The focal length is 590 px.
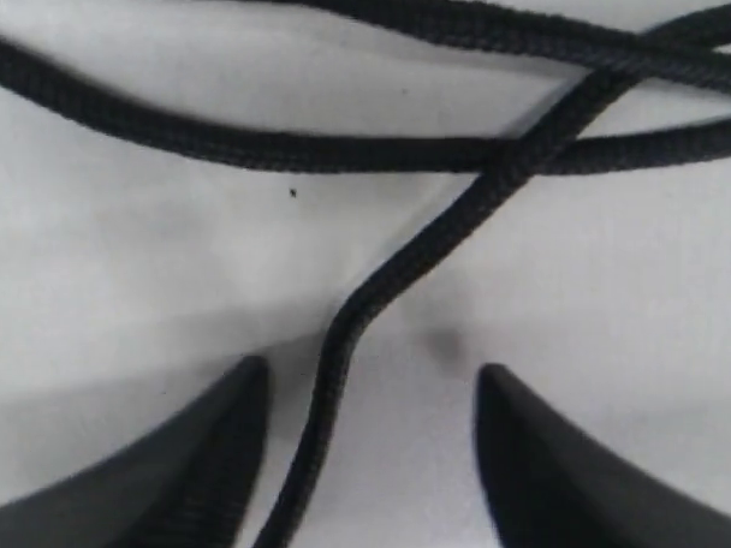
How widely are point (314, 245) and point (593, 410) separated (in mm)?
76

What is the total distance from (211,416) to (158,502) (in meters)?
0.03

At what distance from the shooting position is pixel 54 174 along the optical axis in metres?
0.11

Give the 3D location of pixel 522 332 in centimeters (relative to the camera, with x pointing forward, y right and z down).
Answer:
(13.0, 3.4, 1.3)

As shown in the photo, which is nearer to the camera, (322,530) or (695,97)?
(695,97)

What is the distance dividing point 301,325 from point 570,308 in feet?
0.19

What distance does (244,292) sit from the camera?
0.12m

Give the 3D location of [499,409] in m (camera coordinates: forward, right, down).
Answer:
(0.105, 0.023, 0.024)

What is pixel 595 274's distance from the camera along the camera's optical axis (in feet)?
0.41

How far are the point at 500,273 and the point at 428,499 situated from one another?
59mm

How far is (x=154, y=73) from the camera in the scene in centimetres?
10.3

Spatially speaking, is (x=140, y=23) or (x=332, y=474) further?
(x=332, y=474)

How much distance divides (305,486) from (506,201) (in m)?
0.08

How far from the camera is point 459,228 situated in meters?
0.12

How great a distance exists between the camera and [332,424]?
131 millimetres

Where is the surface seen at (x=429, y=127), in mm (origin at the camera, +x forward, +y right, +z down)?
(111, 12, -27)

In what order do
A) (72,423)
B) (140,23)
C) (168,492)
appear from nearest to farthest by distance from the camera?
(168,492) → (140,23) → (72,423)

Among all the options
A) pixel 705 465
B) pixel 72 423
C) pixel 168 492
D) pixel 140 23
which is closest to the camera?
pixel 168 492

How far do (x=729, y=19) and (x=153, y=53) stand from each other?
0.335ft

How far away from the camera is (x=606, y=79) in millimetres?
108

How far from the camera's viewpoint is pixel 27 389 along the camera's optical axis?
0.407ft

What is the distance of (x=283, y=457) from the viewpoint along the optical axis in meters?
0.14
